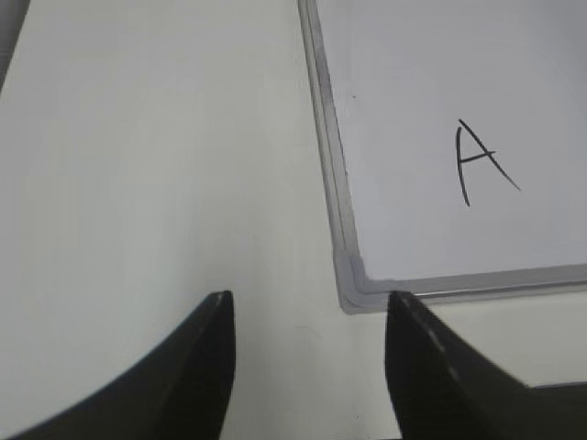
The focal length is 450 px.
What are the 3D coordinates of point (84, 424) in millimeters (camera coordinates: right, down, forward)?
(-30, 31, 65)

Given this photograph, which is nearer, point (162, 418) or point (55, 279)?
point (162, 418)

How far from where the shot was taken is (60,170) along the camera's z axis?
1.336 feet

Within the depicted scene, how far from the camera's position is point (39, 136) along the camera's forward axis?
42.8cm

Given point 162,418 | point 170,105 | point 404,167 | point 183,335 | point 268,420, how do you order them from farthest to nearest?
point 170,105 > point 404,167 > point 268,420 > point 183,335 > point 162,418

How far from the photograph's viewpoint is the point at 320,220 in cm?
37.0

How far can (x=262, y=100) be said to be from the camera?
43.8cm

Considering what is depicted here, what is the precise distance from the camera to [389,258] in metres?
0.347

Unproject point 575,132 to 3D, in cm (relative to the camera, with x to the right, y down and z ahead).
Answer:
(24.4, -6.3, 39.5)

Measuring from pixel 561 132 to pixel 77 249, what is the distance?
42.0 centimetres

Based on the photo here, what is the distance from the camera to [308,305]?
335 millimetres

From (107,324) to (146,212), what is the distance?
3.77 inches

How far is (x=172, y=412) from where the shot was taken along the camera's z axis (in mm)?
70

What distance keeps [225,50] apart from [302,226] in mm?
224

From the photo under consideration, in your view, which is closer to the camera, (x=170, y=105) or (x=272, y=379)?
(x=272, y=379)

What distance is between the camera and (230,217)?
1.232 feet

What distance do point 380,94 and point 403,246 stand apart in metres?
0.157
